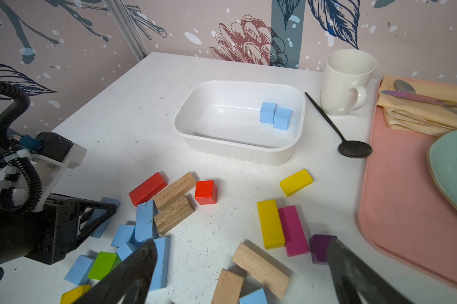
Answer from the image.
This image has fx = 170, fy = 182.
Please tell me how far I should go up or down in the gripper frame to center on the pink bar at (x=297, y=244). down 0.123 meters
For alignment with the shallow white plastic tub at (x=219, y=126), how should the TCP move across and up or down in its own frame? left 0.057 meters, down 0.043 meters
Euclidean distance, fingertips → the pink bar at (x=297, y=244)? 0.171 meters
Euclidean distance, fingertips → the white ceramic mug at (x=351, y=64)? 0.384 meters
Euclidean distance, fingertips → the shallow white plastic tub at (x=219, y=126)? 0.324 meters
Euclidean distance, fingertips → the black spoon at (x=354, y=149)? 0.290 meters
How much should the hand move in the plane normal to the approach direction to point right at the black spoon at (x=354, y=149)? right 0.195 meters, down 0.046 meters
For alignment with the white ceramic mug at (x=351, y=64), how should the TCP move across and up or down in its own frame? right 0.211 meters, up 0.078 meters
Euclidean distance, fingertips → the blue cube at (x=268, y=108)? 0.308 meters
